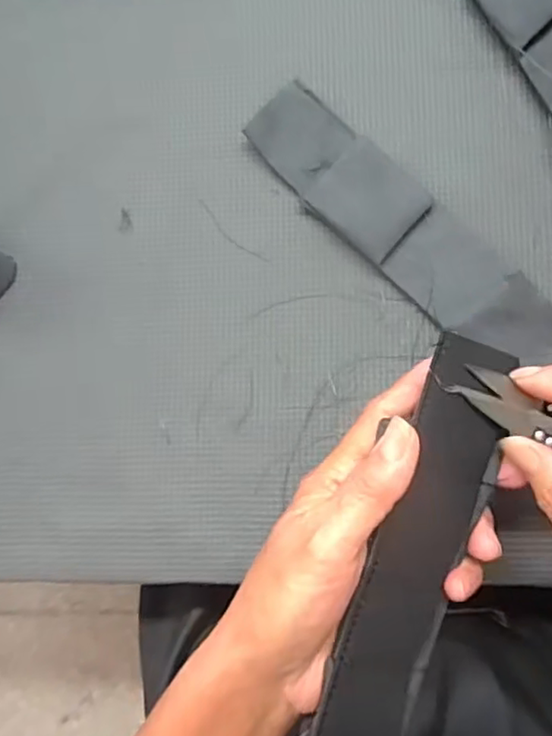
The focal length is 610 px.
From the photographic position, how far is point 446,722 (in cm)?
30.8

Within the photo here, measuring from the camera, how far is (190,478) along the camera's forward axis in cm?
33.9

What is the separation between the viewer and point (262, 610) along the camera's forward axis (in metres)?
0.235

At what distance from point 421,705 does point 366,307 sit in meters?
0.196

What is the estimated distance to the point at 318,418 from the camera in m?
0.328

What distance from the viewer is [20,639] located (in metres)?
1.279

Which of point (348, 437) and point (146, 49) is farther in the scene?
point (146, 49)

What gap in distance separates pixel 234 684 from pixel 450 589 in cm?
8.9

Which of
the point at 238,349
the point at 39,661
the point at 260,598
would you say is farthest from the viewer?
the point at 39,661

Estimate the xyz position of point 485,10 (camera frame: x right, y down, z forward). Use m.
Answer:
(0.111, -0.189, 0.292)

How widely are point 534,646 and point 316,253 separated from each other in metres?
0.256

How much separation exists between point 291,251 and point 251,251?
0.072ft

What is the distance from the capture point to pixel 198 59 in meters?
0.331

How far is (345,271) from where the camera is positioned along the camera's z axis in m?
0.320

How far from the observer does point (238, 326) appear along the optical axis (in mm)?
331

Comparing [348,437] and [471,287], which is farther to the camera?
[471,287]

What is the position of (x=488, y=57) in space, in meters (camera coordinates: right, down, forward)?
(0.115, -0.168, 0.302)

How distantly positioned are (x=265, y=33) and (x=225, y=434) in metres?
0.228

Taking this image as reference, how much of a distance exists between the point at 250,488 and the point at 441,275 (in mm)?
149

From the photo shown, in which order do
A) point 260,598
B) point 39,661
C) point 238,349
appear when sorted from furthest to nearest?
1. point 39,661
2. point 238,349
3. point 260,598

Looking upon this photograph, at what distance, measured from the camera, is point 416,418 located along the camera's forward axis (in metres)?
0.240

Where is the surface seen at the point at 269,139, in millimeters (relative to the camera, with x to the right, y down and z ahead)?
(-3, -123, 311)
